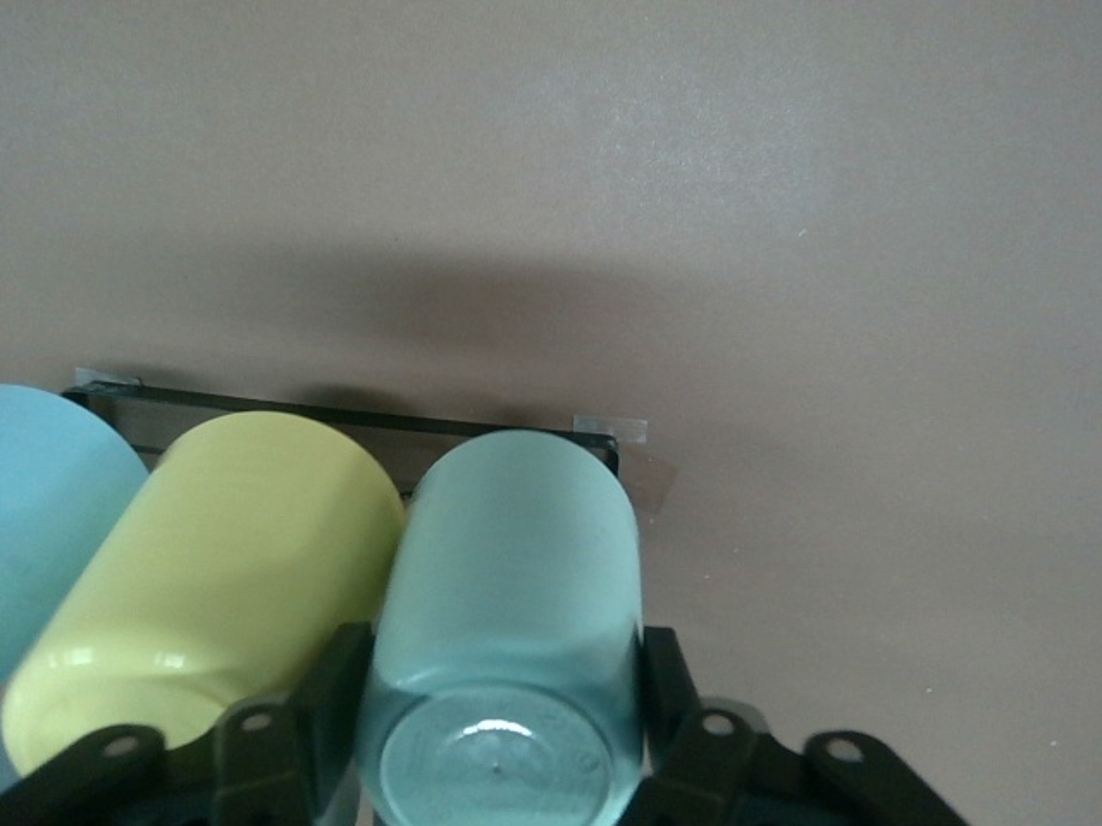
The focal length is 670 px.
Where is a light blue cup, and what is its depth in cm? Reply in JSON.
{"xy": [500, 718], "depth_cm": 11.8}
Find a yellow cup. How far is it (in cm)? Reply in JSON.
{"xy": [253, 542], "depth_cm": 14.4}
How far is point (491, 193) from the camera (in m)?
0.248
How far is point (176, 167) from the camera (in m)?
0.249
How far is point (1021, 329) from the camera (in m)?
0.256
